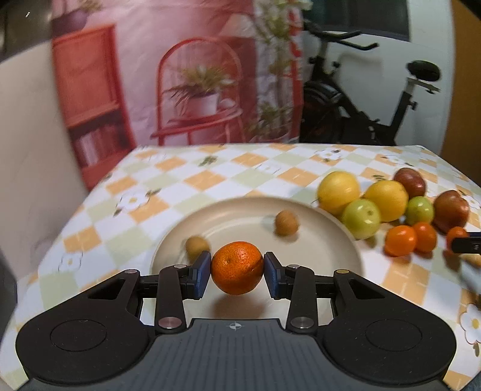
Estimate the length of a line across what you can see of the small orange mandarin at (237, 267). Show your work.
Actual span ≈ 3.7 cm
Edges: (237, 241), (237, 295)
Span in the image = 295 − 241 = 54 px
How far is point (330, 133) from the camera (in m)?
1.300
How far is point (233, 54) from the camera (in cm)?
82.2
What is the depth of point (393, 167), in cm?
39.9
